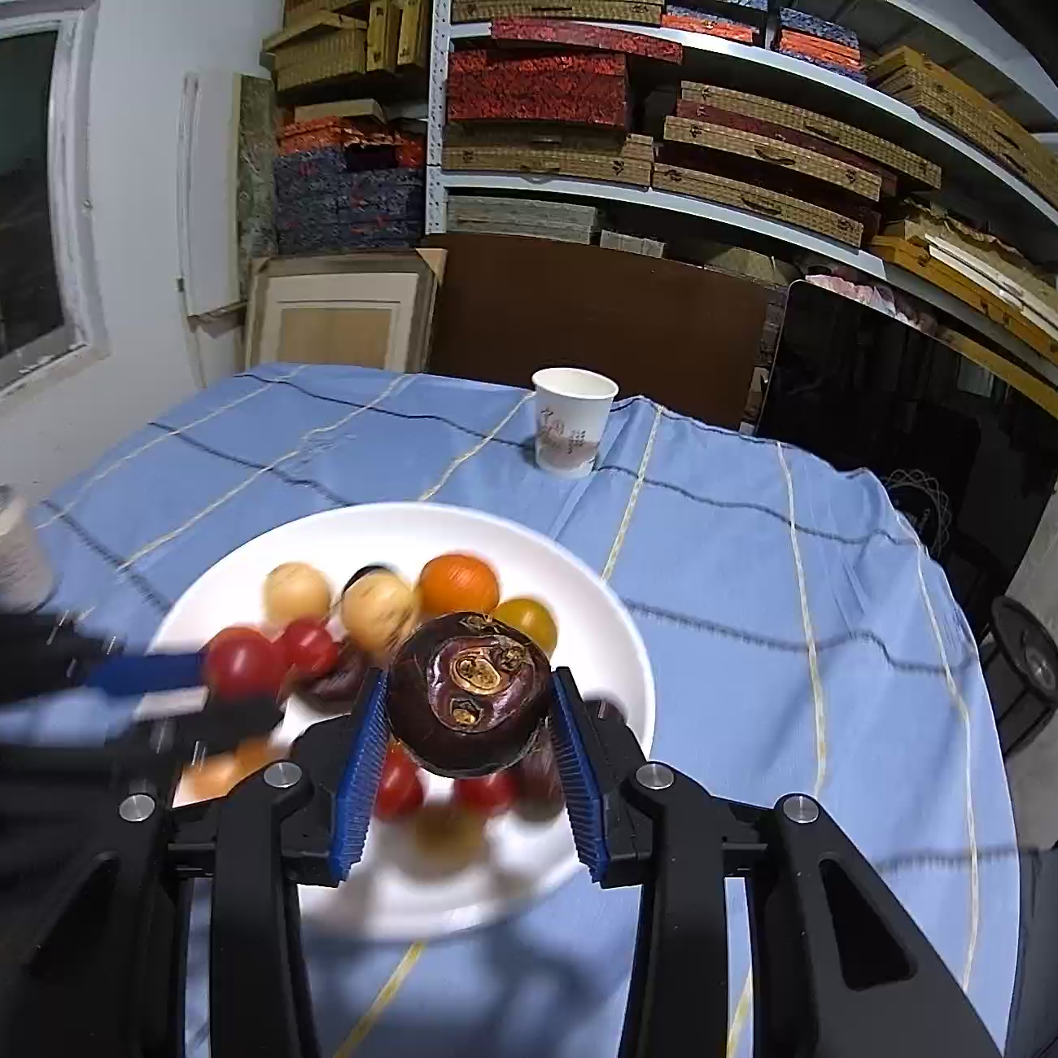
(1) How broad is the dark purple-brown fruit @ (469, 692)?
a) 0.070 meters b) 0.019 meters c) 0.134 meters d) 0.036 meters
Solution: d) 0.036 meters
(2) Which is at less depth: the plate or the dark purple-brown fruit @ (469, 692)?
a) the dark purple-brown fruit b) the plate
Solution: a) the dark purple-brown fruit
